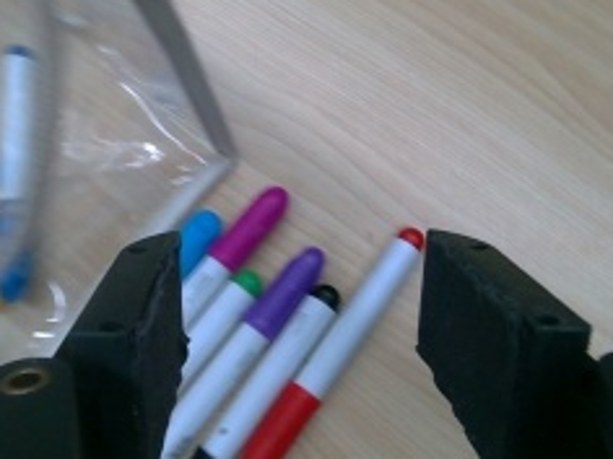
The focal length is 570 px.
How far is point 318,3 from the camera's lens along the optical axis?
315mm

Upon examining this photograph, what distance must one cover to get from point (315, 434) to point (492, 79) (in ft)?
0.67

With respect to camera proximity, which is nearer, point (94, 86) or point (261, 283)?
point (261, 283)

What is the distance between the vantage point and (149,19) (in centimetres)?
17.2

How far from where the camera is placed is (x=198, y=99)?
0.23 m

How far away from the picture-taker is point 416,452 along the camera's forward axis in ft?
0.83

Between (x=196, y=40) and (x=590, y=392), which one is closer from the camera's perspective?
(x=590, y=392)

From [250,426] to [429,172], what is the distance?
151mm

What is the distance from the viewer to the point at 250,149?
289 mm

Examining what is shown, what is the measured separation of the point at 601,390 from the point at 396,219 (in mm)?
216

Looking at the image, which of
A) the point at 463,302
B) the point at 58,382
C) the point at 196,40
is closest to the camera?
the point at 58,382

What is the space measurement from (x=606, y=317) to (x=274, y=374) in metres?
0.16

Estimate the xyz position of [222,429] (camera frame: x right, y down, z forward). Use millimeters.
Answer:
(-36, 85, 237)

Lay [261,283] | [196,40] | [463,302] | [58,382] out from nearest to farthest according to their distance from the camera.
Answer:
[58,382]
[463,302]
[261,283]
[196,40]

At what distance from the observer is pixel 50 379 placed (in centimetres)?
6.5

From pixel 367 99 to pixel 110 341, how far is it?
0.25 meters

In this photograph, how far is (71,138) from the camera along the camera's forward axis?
283mm

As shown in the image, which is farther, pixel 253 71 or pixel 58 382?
pixel 253 71

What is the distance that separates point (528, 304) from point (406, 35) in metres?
0.26

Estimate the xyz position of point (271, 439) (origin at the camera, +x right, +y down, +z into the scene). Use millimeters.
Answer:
(-15, 89, 238)

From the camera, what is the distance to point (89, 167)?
0.918ft

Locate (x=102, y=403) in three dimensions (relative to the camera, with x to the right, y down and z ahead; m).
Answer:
(-0.026, 0.022, 0.069)

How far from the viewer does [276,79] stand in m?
0.30
